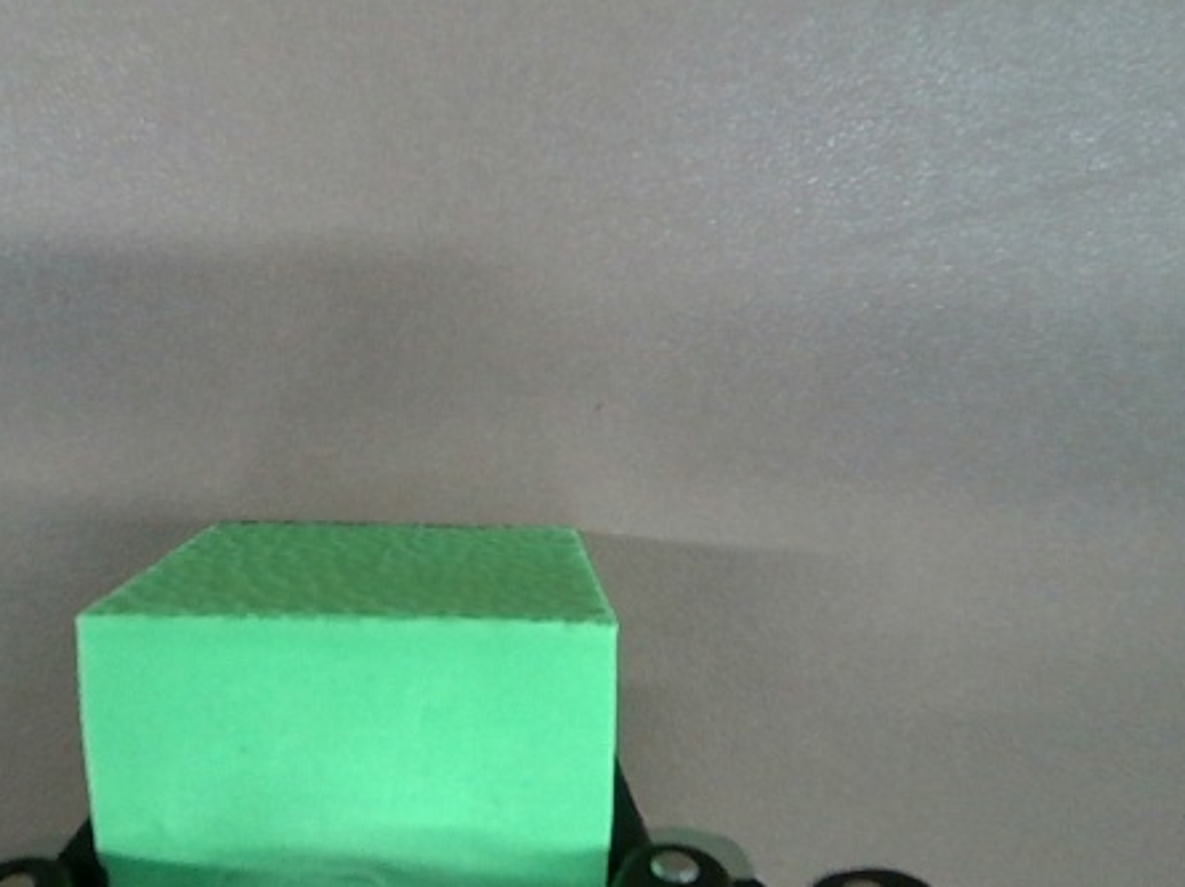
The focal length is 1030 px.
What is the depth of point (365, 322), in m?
0.164
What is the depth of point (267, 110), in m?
0.161
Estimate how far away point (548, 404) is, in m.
0.165
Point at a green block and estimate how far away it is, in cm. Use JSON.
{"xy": [352, 723], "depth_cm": 10.9}
